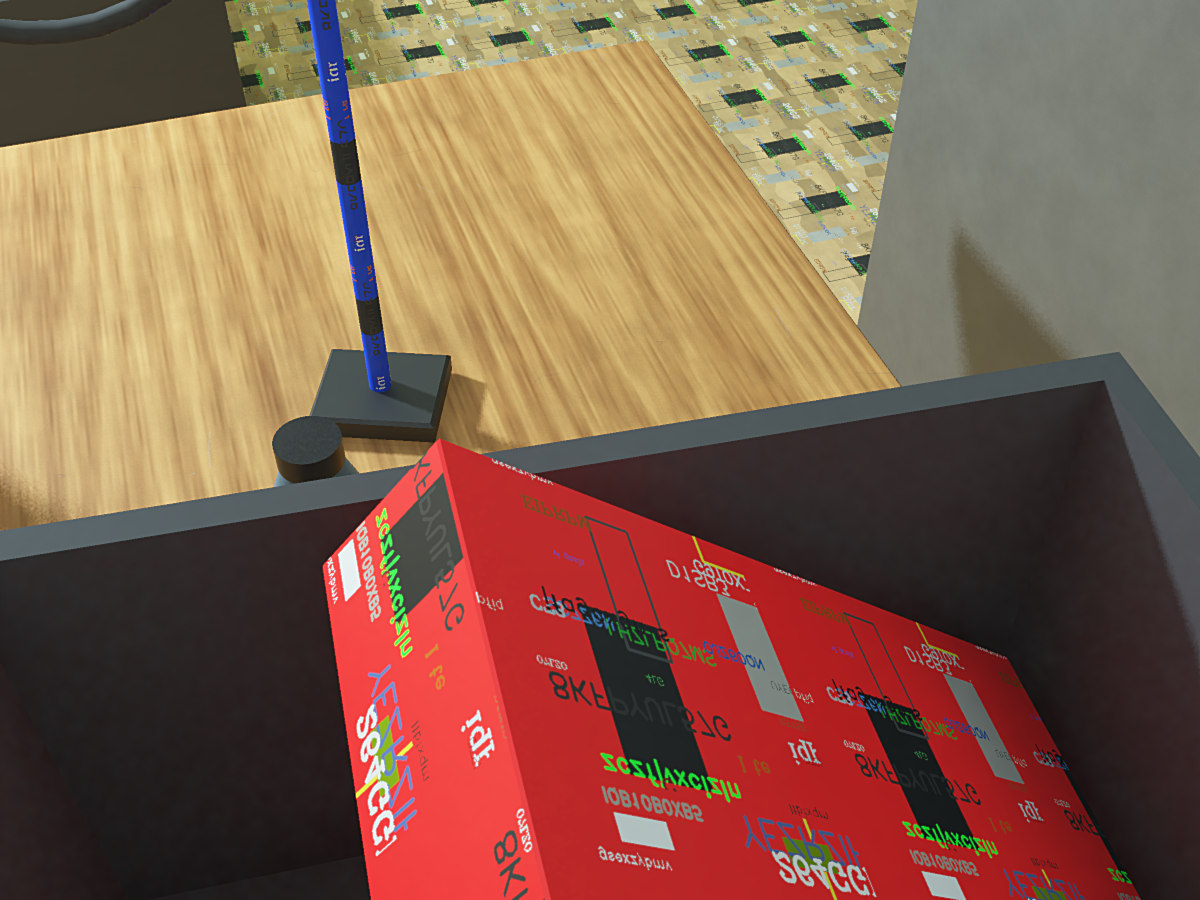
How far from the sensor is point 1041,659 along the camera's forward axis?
20.92 inches

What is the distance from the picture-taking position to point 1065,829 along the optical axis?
444 mm

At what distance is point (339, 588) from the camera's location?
14.16 inches

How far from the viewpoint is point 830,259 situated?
2245mm

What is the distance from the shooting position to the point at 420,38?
2769mm

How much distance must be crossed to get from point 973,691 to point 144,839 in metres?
0.321

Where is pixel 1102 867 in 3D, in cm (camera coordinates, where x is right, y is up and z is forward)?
(16.8, -14.0, 44.4)

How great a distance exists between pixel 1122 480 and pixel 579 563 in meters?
0.210

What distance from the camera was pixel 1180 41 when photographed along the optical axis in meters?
0.848

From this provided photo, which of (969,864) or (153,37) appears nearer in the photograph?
(969,864)

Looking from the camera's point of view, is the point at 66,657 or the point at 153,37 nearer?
the point at 66,657

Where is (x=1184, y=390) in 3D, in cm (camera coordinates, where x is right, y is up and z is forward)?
(40.7, 4.1, 92.2)

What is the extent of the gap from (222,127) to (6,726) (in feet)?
2.099

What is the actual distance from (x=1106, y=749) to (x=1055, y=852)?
0.079 meters

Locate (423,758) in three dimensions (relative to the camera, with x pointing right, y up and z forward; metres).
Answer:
(-0.041, -0.072, 0.307)

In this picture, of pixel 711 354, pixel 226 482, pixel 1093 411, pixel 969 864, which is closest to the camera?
pixel 969 864

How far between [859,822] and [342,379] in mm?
473

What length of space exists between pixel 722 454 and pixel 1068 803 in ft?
0.572

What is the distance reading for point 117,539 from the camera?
0.401 metres

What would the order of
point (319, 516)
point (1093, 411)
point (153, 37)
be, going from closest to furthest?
point (319, 516) → point (1093, 411) → point (153, 37)

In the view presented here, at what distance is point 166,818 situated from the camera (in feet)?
1.673

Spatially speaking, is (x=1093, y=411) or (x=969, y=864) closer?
(x=969, y=864)

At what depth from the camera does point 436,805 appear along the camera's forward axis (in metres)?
0.298
